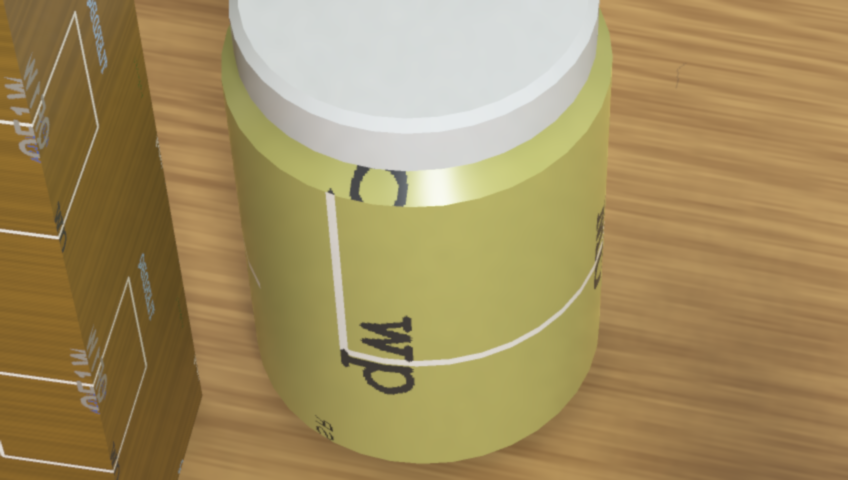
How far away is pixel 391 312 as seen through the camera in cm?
49.3

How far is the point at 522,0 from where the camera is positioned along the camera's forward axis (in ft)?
1.55

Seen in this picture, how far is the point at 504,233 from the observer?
478 mm

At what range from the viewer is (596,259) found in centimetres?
52.2

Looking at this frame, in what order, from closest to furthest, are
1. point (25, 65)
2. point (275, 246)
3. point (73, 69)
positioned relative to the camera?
point (25, 65)
point (73, 69)
point (275, 246)

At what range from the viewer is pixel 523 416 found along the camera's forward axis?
0.53 meters

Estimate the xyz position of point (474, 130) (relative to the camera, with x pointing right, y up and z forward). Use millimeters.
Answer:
(10, 21, 455)

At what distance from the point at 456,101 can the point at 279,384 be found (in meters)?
0.11

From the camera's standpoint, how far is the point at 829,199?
1.928 feet

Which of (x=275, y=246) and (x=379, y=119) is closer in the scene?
(x=379, y=119)

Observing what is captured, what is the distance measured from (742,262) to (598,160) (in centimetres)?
9.6

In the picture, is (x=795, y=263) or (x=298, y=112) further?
(x=795, y=263)

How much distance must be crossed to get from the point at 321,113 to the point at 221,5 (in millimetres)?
185

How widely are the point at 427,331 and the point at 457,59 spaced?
0.06 metres

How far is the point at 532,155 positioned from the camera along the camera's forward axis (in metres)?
0.47

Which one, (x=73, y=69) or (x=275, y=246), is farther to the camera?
(x=275, y=246)

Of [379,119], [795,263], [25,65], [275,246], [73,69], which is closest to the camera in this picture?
[25,65]

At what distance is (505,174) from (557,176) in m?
0.01

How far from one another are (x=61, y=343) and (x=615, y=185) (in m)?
0.19

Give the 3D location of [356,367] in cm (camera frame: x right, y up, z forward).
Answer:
(-1.4, -2.7, 51.2)

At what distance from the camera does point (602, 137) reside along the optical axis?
49.0cm

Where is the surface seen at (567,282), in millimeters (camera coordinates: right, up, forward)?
(30, -9, 508)

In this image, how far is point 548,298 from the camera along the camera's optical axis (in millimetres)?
505
